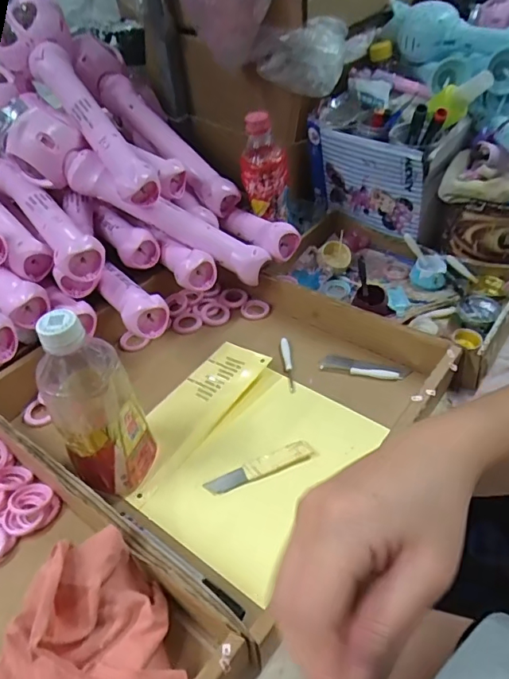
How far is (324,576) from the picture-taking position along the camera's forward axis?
0.627 feet

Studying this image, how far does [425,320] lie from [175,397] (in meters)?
0.31

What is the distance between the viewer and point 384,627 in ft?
0.64

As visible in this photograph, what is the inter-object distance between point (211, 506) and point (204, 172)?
421 mm

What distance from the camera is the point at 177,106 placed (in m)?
0.78

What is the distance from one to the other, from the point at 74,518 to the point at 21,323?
8.05 inches

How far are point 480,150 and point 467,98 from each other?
0.205 ft

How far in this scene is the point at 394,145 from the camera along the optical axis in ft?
1.94

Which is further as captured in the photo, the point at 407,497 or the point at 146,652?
the point at 146,652

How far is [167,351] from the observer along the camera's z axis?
0.60 metres

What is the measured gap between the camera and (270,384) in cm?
54.6

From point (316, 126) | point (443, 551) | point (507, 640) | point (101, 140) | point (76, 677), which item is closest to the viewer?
point (443, 551)

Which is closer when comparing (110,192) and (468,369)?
(468,369)

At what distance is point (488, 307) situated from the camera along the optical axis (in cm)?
59.7

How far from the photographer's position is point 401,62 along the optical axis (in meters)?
0.70

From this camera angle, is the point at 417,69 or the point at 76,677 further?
the point at 417,69

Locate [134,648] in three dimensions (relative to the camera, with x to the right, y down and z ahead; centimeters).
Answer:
(-8.0, 20.7, 33.0)

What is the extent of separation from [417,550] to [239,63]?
2.019 ft

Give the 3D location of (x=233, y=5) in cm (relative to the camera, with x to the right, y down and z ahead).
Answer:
(-2.4, -37.8, 55.8)

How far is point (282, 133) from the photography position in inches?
27.77

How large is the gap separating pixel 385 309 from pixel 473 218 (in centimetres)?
16.2

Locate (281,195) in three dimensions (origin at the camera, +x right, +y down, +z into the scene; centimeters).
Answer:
(3.6, -18.8, 64.2)

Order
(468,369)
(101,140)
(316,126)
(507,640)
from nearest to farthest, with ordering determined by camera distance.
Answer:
(507,640), (468,369), (101,140), (316,126)
